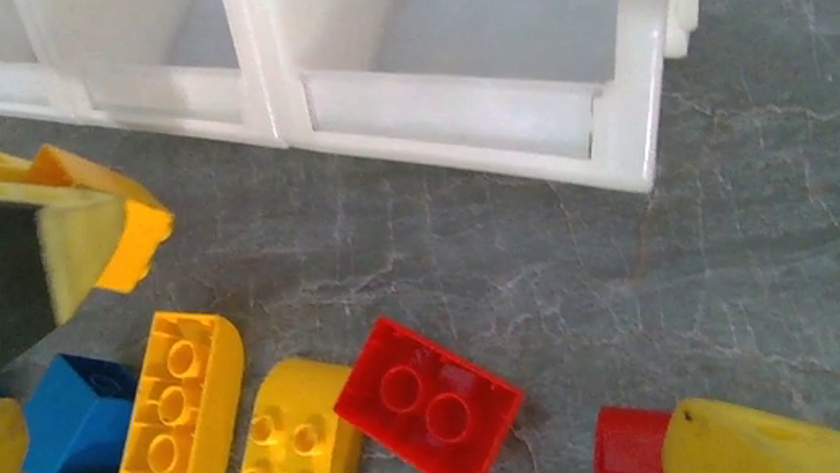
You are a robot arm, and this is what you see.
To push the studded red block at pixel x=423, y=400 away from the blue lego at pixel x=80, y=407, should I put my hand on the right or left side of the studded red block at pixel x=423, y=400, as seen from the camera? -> left
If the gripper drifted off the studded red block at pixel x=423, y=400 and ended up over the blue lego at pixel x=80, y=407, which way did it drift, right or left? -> left
